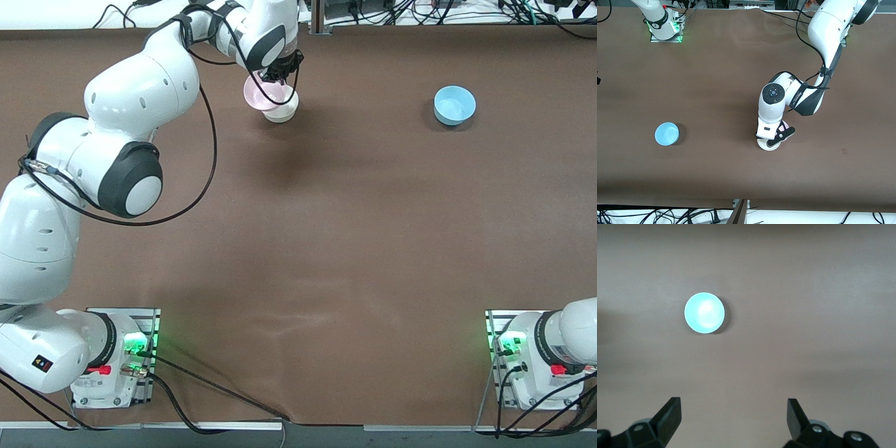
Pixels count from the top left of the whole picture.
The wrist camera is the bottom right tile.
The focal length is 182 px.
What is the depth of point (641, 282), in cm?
57.1
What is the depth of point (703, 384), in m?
0.601
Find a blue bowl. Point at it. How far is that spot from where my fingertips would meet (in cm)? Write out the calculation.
Where the fingertips would meet: pixel (735, 402), depth ≈ 16.4 cm
Blue bowl: pixel (704, 312), depth ≈ 56.4 cm
Forward = object depth - fingertip depth = 56.4 - 16.4 = 40.0 cm
Right of the fingertips ≈ -12.3 cm
Down from the fingertips ≈ -13.4 cm
Distance = √(forward² + right² + down²) = √(40.0² + (-12.3)² + (-13.4)²) = 43.9 cm
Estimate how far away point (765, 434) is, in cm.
61.2
